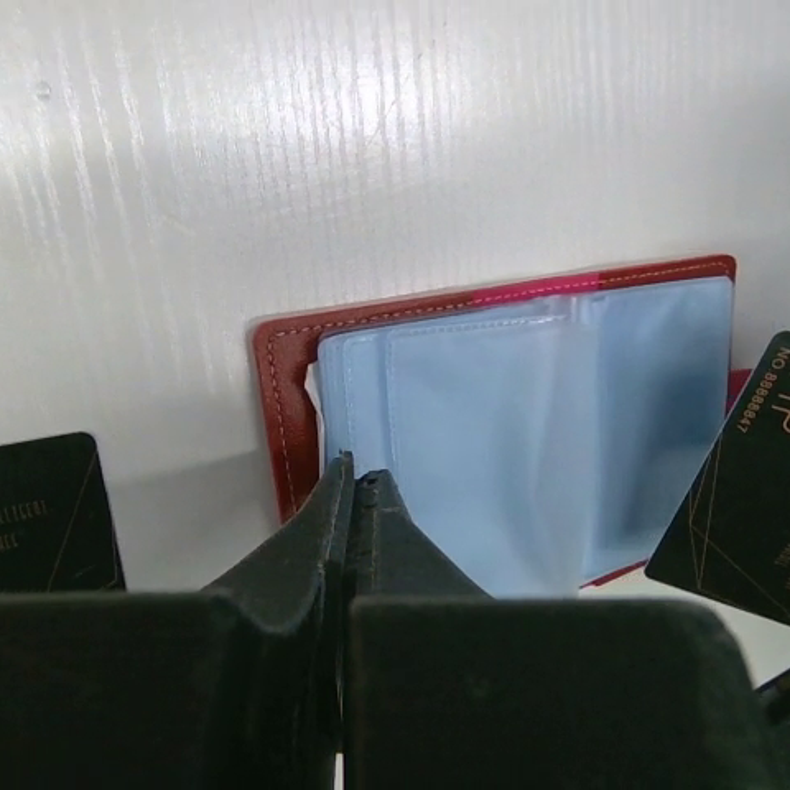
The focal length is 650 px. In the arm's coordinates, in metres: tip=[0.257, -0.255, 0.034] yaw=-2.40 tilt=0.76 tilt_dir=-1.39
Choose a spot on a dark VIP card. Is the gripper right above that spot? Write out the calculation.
Dark VIP card: pixel (774, 535)
Going straight down, the gripper lands at: (345, 465)
Error right in the image ≈ 0.112 m
Error up in the image ≈ -0.026 m
Image right, in the arm's axes = (cos(yaw), sin(yaw)) = (cos(-2.40), sin(-2.40)) = (-0.737, -0.675)
Image up, in the arm's axes = (-sin(yaw), cos(yaw)) = (0.675, -0.737)
Move = error right · image right + error up · image up = 0.112 · (-0.737, -0.675) + (-0.026) · (0.675, -0.737) = (-0.100, -0.056) m
Target = tip + move = (0.257, -0.255) + (-0.100, -0.056) = (0.157, -0.311) m
Distance to move = √((-0.100)² + (-0.056)²) = 0.115 m
Lined up (within 0.02 m)? 0.115 ≥ 0.02, so no
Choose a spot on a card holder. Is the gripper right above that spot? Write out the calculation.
Card holder: pixel (543, 428)
Going straight down, the gripper lands at: (345, 465)
Error right in the image ≈ 0.060 m
Error up in the image ≈ 0.002 m
Image right, in the arm's axes = (cos(yaw), sin(yaw)) = (cos(-2.40), sin(-2.40)) = (-0.737, -0.675)
Image up, in the arm's axes = (-sin(yaw), cos(yaw)) = (0.675, -0.737)
Move = error right · image right + error up · image up = 0.060 · (-0.737, -0.675) + 0.002 · (0.675, -0.737) = (-0.043, -0.042) m
Target = tip + move = (0.257, -0.255) + (-0.043, -0.042) = (0.214, -0.297) m
Distance to move = √((-0.043)² + (-0.042)²) = 0.060 m
Lined up (within 0.02 m)? 0.060 ≥ 0.02, so no
